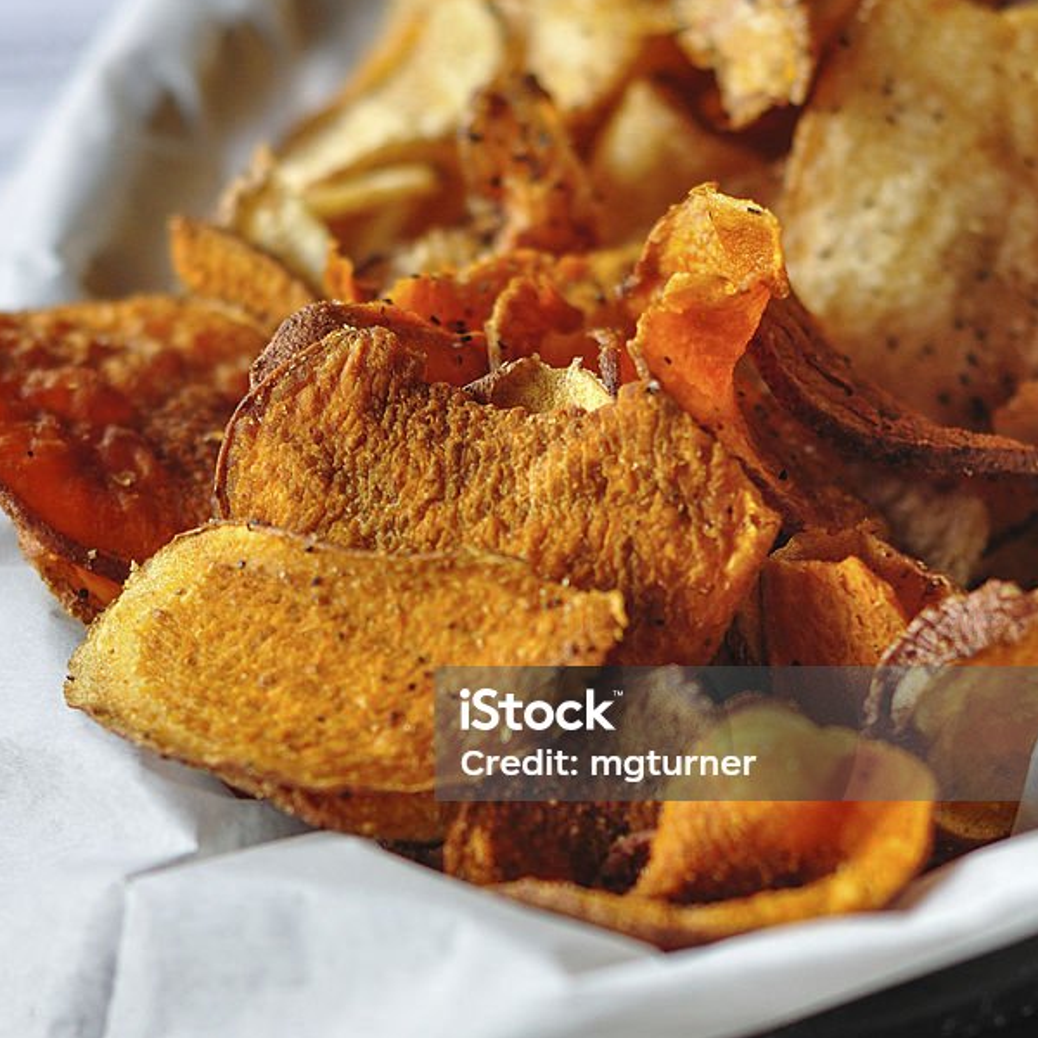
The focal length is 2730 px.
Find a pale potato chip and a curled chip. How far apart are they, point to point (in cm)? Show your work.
Pale potato chip: at (320, 663), depth: about 27.6 cm
Curled chip: at (504, 483), depth: about 28.5 cm
Offset across the image: about 2.6 cm
Depth offset = 28.5 - 27.6 = 0.9 cm
Straight-line distance = sqrt(offset across the image^2 + depth offset^2) = sqrt(2.6^2 + 0.9^2) = 2.8 cm
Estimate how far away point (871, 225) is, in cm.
33.8
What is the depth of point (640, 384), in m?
0.282
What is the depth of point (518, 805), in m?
0.276
